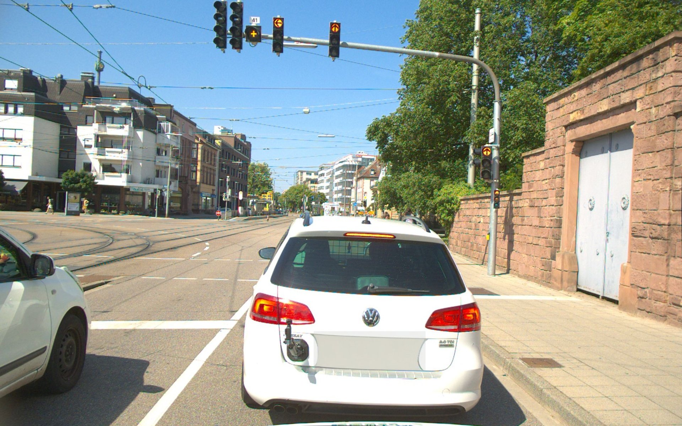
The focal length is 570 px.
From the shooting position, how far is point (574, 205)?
38.0ft

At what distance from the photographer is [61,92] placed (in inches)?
2762

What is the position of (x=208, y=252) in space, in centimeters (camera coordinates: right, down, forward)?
(-472, 140, 1960)

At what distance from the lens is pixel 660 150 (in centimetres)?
829

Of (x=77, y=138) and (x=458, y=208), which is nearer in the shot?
(x=458, y=208)

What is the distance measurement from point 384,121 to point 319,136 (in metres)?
32.4

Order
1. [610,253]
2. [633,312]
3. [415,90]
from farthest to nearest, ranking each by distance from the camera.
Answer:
[415,90] > [610,253] > [633,312]

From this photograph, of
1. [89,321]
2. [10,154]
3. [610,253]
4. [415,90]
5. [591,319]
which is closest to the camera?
[89,321]

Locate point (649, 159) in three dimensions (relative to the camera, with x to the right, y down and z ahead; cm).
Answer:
(453, -71, 860)

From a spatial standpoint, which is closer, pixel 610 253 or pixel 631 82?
pixel 631 82

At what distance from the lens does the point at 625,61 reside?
9324 mm

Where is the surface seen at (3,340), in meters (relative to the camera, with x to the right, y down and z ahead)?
(-2.18, 0.79, 3.64)

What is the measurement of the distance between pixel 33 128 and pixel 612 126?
6702 centimetres

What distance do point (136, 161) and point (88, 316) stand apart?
69.3 meters

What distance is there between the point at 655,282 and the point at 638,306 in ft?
1.97

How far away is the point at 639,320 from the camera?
8.04 metres

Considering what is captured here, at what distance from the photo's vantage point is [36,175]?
64.5 m

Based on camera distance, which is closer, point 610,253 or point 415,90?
point 610,253

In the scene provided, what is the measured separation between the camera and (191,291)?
1021 centimetres

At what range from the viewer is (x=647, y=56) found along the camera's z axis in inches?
345

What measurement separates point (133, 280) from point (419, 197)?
29.3 m

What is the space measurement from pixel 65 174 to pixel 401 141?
4862 centimetres

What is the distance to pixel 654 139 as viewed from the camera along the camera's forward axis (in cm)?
848
